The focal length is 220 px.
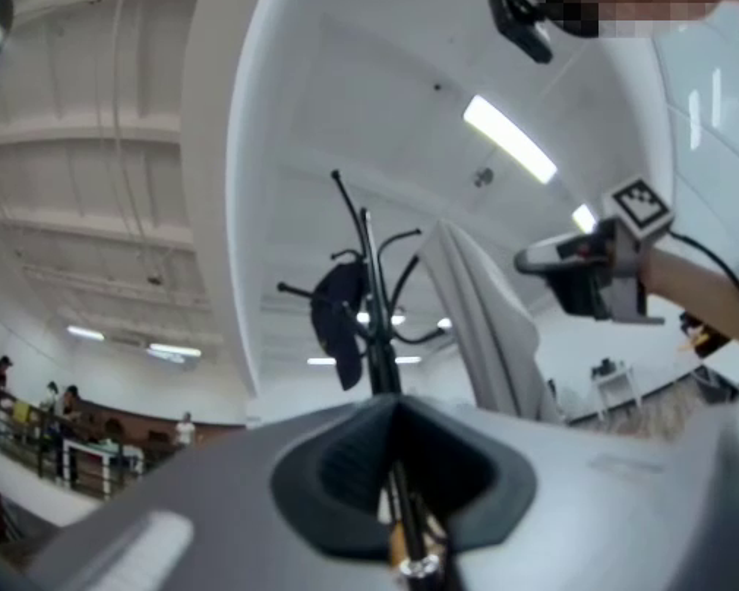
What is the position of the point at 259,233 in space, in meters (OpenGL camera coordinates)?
(-1.425, 0.789, -2.667)

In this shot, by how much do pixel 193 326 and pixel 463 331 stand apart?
231.11 inches

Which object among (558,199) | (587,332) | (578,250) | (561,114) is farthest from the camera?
(587,332)

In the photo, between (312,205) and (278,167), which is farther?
(312,205)

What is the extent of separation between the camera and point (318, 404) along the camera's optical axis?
18.212ft

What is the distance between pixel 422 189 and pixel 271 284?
299.8cm

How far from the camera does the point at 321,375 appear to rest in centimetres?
614.2

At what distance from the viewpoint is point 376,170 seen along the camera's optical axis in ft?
7.899

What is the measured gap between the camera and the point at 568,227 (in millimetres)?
3302

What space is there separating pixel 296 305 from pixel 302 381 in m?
2.556

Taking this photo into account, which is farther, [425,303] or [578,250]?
[425,303]

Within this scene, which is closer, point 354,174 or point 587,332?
point 354,174

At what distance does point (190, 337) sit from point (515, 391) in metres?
6.162

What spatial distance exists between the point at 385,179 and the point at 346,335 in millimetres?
2580

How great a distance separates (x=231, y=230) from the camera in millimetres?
1128

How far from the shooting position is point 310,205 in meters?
2.722

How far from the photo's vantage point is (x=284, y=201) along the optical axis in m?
2.615

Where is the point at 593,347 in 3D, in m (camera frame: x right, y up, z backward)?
(4.532, -1.130, -3.159)

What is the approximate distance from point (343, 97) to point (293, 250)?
222.8cm

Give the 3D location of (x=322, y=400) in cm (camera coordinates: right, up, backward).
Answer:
(-129.2, -281.9, -565.3)

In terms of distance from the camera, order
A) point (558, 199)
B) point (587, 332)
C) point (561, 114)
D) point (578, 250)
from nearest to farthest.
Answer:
point (578, 250) < point (561, 114) < point (558, 199) < point (587, 332)

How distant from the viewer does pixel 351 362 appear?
0.425m

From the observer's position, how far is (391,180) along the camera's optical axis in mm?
2532
